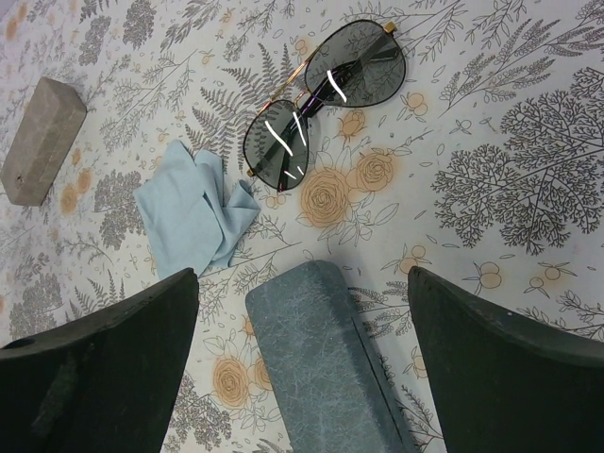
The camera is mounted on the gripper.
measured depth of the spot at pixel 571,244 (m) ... 0.19
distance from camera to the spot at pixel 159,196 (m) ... 0.35
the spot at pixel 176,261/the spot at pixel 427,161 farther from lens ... spot at pixel 176,261
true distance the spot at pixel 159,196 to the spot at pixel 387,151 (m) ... 0.22
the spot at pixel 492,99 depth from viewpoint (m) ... 0.21
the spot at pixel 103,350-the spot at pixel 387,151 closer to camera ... spot at pixel 103,350
